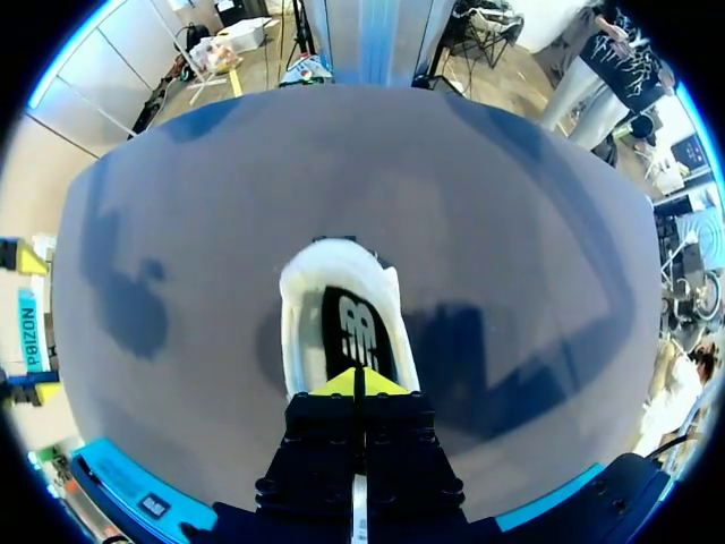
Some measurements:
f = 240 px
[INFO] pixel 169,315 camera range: 214 millimeters
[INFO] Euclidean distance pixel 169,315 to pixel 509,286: 385 millimeters
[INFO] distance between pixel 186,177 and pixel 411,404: 334 millimeters
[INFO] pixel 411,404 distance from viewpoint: 78 millimeters
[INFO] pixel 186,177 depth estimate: 227 millimeters
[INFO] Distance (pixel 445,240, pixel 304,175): 157 millimeters
